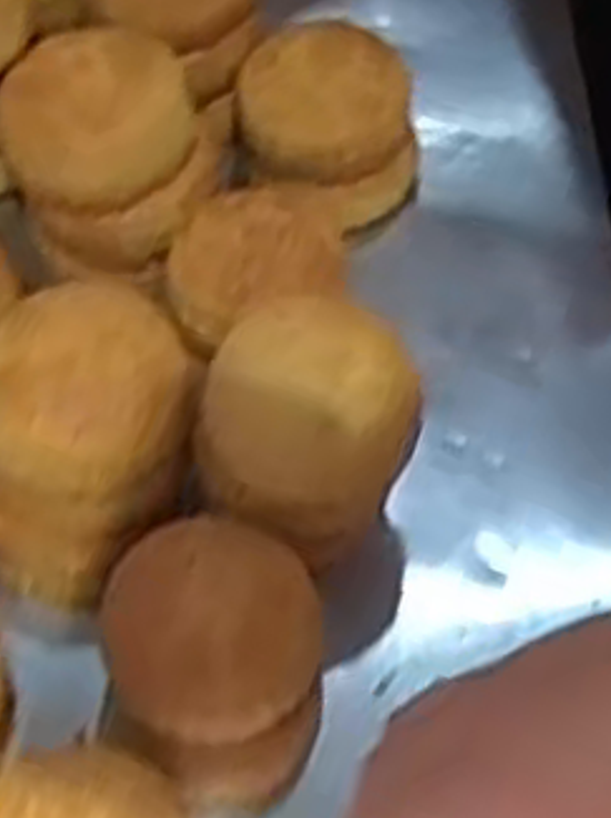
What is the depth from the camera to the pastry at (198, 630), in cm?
49.9
